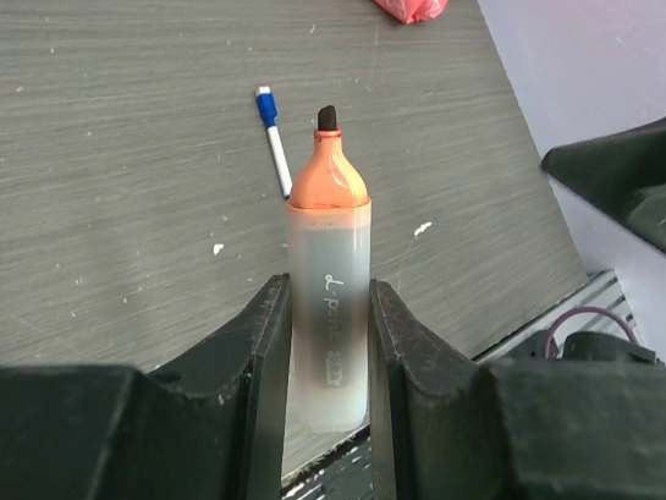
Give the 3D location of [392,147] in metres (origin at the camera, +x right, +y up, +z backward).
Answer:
(0.067, 0.115, -0.533)

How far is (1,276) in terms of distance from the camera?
1.020 ft

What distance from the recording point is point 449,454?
0.06 meters

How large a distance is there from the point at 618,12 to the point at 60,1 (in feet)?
2.13

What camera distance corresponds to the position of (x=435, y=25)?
630mm

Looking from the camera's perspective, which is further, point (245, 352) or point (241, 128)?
point (241, 128)

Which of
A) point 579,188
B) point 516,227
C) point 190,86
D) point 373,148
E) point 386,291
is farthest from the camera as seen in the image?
point 516,227

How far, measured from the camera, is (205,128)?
0.41 meters

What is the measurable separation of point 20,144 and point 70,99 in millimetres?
52

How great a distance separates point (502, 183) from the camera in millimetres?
627

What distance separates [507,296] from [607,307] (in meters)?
0.22

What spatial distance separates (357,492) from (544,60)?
0.64 metres

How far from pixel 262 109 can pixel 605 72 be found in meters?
0.50

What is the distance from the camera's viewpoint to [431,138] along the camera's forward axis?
57.2cm

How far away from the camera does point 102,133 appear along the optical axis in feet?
1.20

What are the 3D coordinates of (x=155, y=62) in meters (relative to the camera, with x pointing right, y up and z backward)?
(-0.152, 0.160, -0.403)

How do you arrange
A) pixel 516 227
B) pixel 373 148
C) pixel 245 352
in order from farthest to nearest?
pixel 516 227 → pixel 373 148 → pixel 245 352

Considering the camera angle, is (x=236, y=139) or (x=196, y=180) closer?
(x=196, y=180)

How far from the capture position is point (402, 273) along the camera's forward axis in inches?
19.60

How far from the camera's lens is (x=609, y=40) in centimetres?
62.8

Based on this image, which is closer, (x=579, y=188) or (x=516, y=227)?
(x=579, y=188)

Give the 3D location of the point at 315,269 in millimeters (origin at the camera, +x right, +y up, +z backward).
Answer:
(-5, -5, -132)

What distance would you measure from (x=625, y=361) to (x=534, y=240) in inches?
9.44
